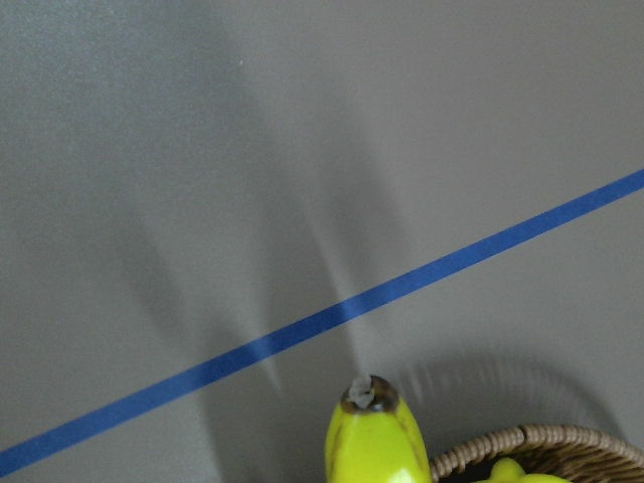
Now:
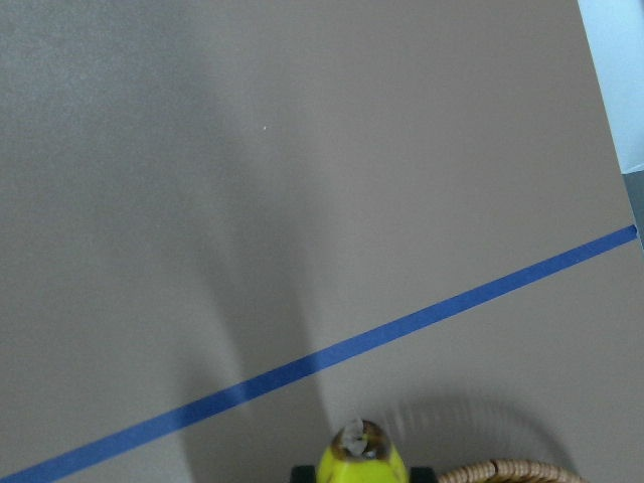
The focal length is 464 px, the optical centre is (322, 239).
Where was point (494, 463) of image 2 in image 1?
[522, 429]
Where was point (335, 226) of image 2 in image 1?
[334, 168]
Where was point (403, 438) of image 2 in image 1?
[420, 401]
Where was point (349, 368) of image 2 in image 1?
[356, 327]
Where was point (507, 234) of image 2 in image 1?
[539, 170]
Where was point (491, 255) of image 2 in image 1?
[519, 194]
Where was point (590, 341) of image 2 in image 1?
[639, 290]
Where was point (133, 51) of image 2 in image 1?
out of view
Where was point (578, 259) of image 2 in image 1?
[624, 196]
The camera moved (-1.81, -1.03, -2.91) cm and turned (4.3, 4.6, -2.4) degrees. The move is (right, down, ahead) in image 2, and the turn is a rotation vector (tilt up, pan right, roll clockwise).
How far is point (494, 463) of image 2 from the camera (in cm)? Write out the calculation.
Same point in image 1: (522, 429)
Lens distortion: small
With the camera's turn undone = (522, 429) rotated by (-4.3, -4.6, 2.4) degrees = (476, 472)
Disparity in x = 476 - 494 = -18 px
Pixels from centre = 476 - 322 = 154 px
Depth = (focal length * move right - pixels from centre * move ahead) / disparity = (464 * (-1.81) - 154 * (-2.91)) / (-18) = (-839.84 - (-448.14)) / (-18) = -391.7 / (-18) = 21.8 cm
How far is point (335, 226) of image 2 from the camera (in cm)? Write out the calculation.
Same point in image 1: (334, 168)
Lens distortion: small
With the camera's turn undone = (334, 168) rotated by (-4.3, -4.6, 2.4) degrees = (299, 203)
Disparity in x = 299 - 335 = -36 px
Pixels from centre = 299 - 322 = -23 px
Depth = (focal length * move right - pixels from centre * move ahead) / disparity = (464 * (-1.81) - (-23) * (-2.91)) / (-36) = (-839.84 - 66.93) / (-36) = -906.77 / (-36) = 25.2 cm
